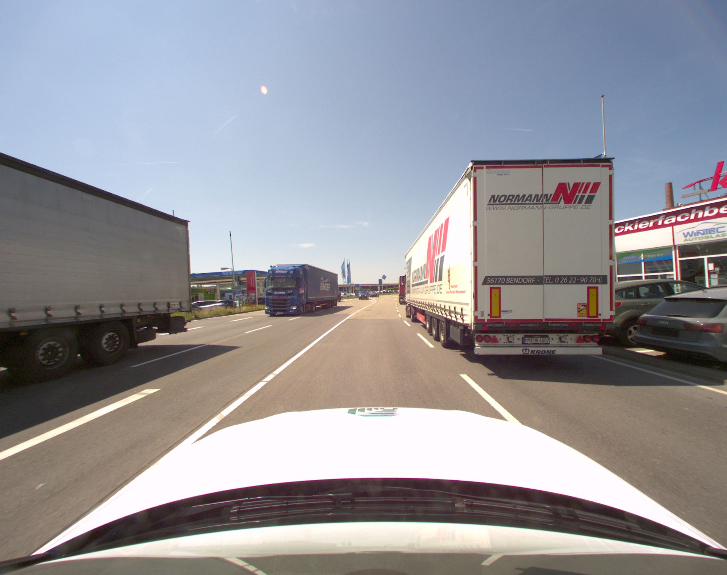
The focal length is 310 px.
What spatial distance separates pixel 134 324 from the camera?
8.03 metres

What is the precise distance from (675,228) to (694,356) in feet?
44.7

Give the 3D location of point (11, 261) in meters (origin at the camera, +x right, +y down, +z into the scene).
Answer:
(-5.98, -0.44, 5.37)

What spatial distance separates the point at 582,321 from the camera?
198 inches

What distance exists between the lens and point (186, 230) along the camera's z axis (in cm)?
1020

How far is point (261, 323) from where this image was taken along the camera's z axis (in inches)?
691

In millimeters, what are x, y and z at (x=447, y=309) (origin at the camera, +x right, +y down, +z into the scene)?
(2042, 526, 7350)

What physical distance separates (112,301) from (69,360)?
1.51 metres

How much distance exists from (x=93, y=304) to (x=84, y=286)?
1.41 feet

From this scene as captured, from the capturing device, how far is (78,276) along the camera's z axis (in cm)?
655

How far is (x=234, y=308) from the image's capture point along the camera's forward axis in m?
28.0

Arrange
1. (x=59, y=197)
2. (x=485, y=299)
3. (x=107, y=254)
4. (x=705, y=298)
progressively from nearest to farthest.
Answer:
(x=485, y=299)
(x=705, y=298)
(x=59, y=197)
(x=107, y=254)

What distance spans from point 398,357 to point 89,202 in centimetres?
766

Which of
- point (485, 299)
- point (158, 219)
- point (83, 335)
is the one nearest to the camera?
point (485, 299)

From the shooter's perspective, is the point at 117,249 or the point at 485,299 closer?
the point at 485,299

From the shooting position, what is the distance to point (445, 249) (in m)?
7.65

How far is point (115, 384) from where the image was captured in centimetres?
556

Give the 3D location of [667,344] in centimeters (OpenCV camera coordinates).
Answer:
(605, 111, 601)

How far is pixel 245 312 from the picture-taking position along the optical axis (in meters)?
28.9

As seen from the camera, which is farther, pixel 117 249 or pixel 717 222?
pixel 717 222

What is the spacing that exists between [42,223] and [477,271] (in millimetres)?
8063

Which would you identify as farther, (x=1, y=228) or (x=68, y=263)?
(x=68, y=263)

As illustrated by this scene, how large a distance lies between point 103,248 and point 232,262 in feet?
80.0
